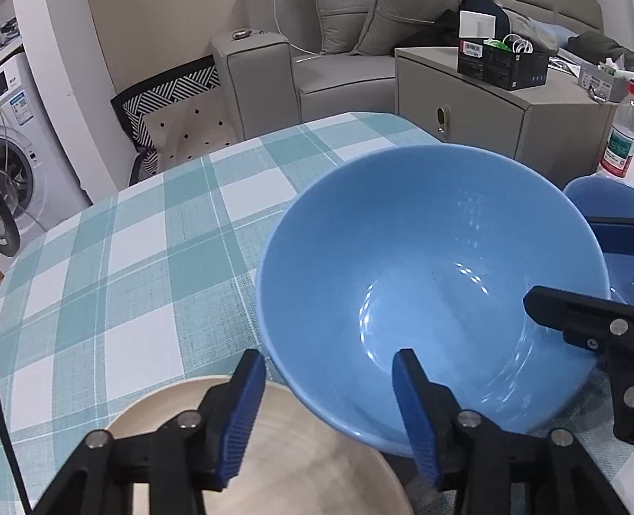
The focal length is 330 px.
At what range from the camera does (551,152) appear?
0.49 metres

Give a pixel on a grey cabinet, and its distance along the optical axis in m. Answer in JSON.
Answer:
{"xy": [516, 106], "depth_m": 0.434}

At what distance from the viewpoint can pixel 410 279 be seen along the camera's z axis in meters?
0.20

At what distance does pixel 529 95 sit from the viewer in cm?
42.5

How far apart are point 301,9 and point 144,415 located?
1584 millimetres

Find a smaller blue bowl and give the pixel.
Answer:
(616, 200)

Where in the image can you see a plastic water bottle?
(622, 133)

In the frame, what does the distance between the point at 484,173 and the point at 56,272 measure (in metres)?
0.47

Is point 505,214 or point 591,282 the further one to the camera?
point 505,214

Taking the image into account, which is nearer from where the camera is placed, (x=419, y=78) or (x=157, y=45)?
(x=419, y=78)

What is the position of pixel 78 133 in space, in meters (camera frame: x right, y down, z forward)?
(-0.859, -0.456, 0.869)

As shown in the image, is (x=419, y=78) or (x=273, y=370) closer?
(x=273, y=370)

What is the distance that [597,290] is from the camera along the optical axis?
108 mm

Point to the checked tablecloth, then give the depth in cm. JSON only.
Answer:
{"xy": [119, 264], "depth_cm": 31.0}

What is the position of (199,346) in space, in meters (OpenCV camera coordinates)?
(-0.091, 0.068, 0.232)

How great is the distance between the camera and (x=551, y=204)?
14.7 centimetres

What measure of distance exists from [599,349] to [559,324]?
0.03m

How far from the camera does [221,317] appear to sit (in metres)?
0.25

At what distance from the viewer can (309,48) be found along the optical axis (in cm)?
129.9

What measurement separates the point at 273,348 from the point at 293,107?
0.93 m

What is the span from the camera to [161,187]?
40.8 cm

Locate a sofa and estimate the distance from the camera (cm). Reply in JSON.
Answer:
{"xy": [331, 58], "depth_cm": 110.6}

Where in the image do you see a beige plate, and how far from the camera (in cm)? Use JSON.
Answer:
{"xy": [310, 503], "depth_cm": 13.5}
